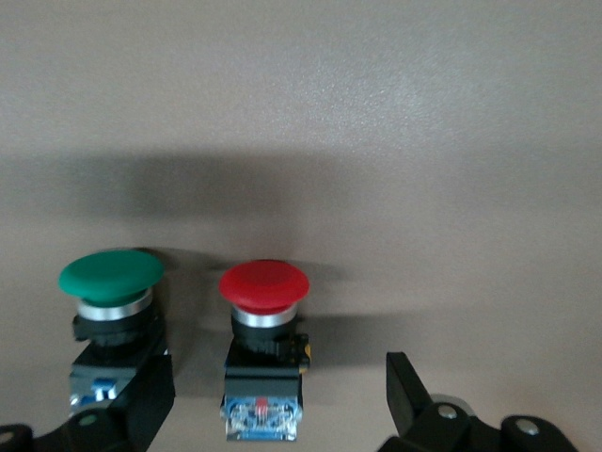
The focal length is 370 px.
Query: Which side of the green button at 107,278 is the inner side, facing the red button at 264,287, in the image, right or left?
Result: right
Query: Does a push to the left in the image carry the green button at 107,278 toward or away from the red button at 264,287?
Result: away from
